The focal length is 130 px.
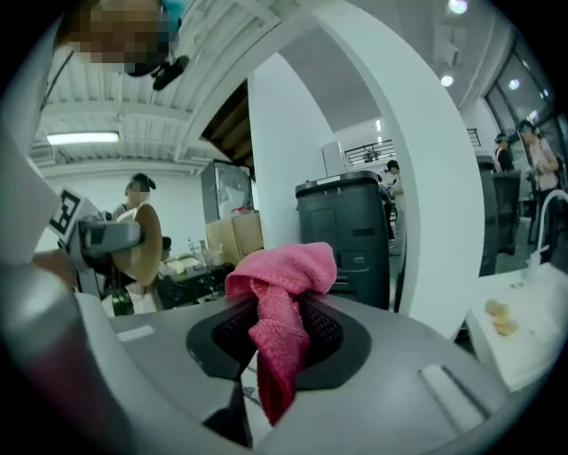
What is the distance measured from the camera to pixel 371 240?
65.2cm

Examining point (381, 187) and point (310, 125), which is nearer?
point (381, 187)

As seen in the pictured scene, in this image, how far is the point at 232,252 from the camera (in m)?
0.92

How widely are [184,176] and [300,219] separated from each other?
3.31 meters

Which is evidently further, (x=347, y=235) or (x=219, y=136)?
(x=219, y=136)

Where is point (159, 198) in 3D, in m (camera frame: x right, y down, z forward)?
(-2.688, -0.623, 2.260)

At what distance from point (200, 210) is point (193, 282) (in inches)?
112.54

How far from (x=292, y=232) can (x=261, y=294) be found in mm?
1018

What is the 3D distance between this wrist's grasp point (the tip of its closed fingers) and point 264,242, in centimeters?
87.9

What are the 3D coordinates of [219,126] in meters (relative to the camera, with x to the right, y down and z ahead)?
(-0.987, -1.558, 1.674)

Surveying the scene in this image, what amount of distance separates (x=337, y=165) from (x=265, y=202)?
4.605 feet

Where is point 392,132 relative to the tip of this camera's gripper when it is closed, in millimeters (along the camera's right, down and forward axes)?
(414, -406, 249)

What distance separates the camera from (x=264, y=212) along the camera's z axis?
36.66 inches

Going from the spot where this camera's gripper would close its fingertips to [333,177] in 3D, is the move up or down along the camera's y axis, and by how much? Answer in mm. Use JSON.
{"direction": "up", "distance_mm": 321}

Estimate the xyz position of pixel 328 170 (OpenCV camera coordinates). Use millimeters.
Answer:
(662, -838, 1824)

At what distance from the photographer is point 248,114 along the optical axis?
1.54m

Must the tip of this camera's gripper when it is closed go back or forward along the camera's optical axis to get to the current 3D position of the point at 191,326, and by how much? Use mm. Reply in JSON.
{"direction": "back", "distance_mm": 56}

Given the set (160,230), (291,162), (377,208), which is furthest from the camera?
(291,162)

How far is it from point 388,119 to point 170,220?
3.57 meters

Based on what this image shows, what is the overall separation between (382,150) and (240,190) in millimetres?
5340

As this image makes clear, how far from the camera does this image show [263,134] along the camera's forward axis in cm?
91.7

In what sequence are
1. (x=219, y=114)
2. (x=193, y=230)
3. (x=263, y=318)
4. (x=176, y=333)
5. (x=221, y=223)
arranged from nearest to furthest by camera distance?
1. (x=176, y=333)
2. (x=263, y=318)
3. (x=221, y=223)
4. (x=219, y=114)
5. (x=193, y=230)

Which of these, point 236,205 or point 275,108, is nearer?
point 275,108

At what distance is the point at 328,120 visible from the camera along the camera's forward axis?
3.81m

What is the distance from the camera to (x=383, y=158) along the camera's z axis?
3946 mm

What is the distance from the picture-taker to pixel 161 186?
228.4cm

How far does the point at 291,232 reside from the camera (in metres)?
1.10
